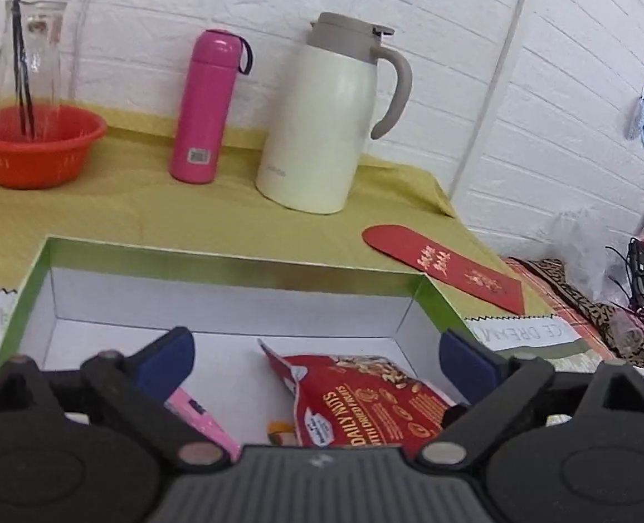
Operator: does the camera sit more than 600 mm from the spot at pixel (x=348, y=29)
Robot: no
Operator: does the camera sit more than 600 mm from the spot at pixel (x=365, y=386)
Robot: no
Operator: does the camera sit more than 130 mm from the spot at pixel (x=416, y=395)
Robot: yes
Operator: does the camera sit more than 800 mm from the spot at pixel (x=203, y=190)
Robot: no
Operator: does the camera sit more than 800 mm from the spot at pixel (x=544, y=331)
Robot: no
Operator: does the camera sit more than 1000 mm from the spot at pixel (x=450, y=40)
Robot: no
